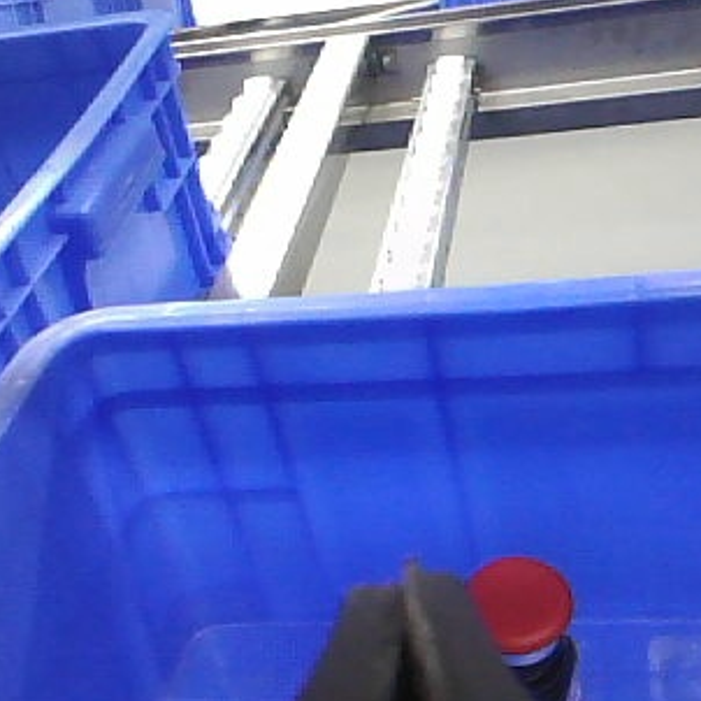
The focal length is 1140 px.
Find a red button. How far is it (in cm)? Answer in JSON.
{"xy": [521, 595], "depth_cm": 38.5}
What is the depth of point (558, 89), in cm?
102.4
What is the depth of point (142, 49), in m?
0.65
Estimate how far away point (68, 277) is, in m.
0.54
